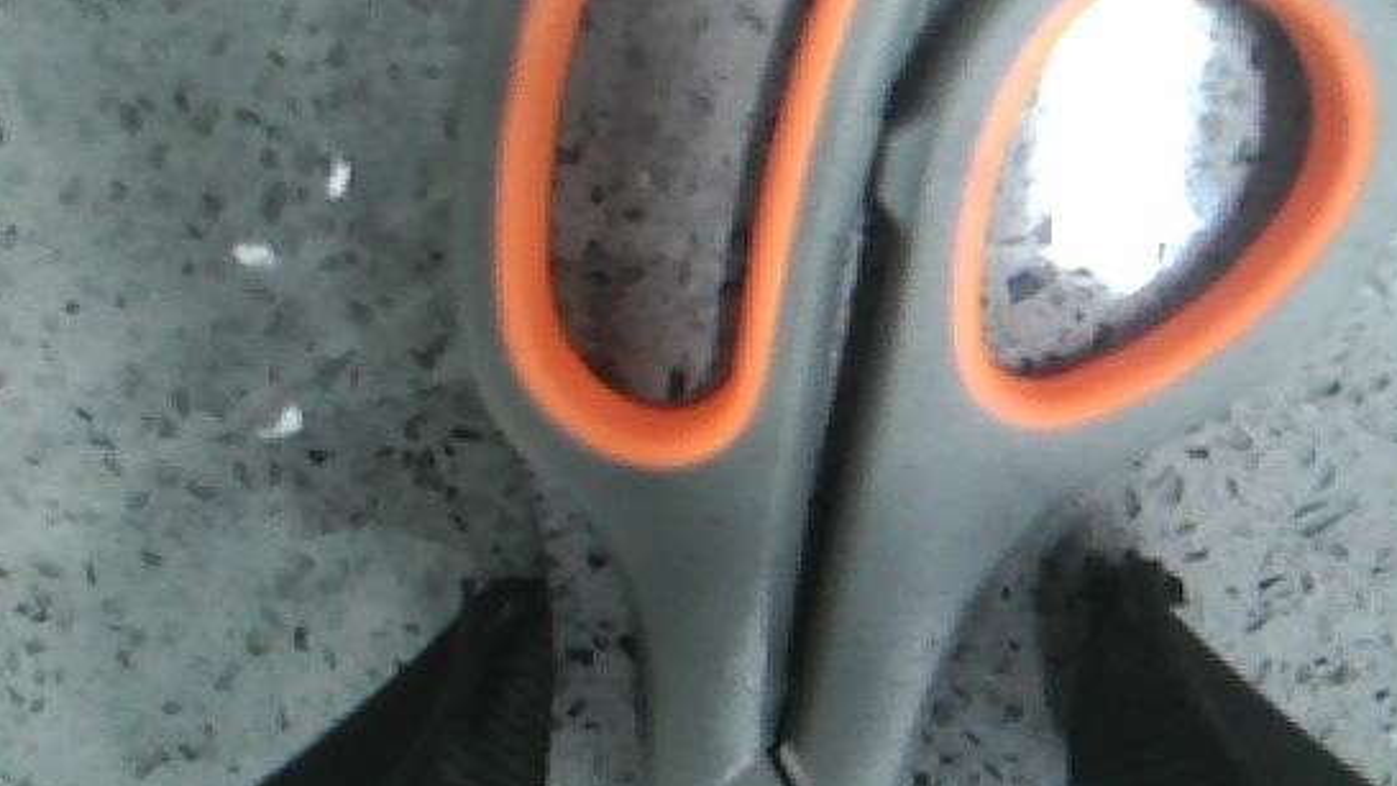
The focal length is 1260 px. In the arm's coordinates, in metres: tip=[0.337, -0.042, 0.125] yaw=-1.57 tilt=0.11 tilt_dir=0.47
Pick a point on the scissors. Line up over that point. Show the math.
Scissors: at (797, 623)
Spot straight below the gripper: (814, 652)
Offset right in the image ≈ -0.002 m
Offset up in the image ≈ 0.003 m
Image right, in the arm's axes = (cos(yaw), sin(yaw)) = (cos(-1.57), sin(-1.57)) = (0.001, -1.000)
Image up, in the arm's axes = (-sin(yaw), cos(yaw)) = (1.000, 0.001)
Move = offset right * image right + offset up * image up = -0.002 * (0.001, -1.000) + 0.003 * (1.000, 0.001) = (0.003, 0.002) m
New position = tip + move = (0.337, -0.042) + (0.003, 0.002) = (0.340, -0.040) m
Distance to move = sqrt(0.003^2 + 0.002^2) = 0.004 m
Lined up already (within 0.02 m)? 0.004 < 0.02, so yes
